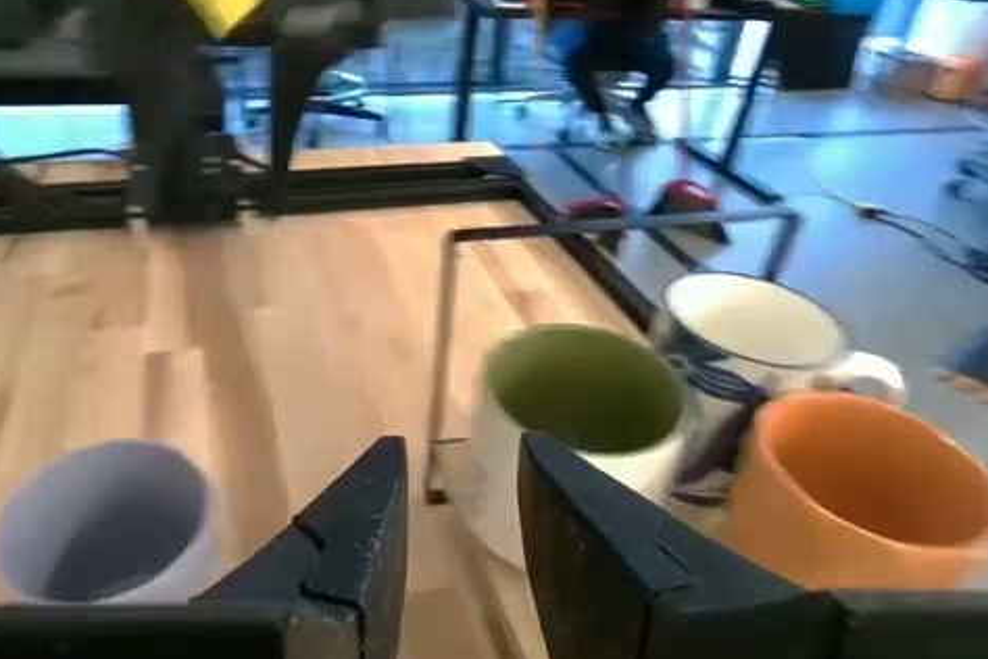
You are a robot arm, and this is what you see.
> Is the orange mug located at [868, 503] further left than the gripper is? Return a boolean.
False
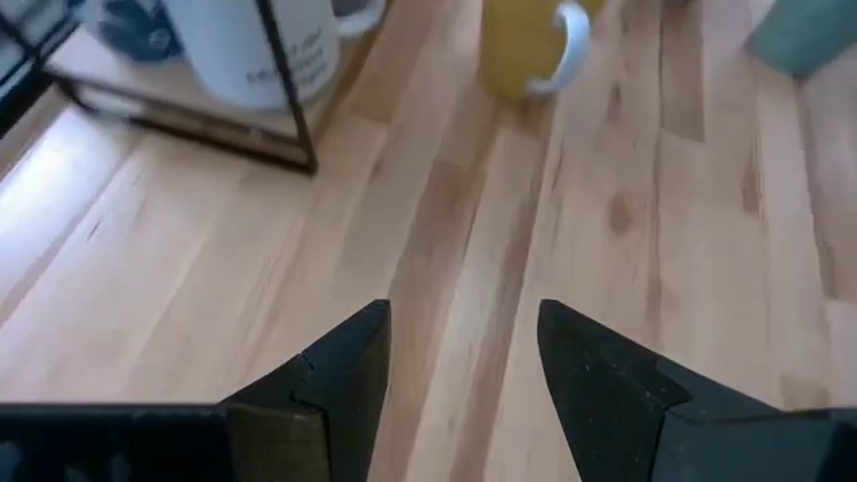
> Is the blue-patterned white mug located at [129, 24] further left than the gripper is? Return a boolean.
True
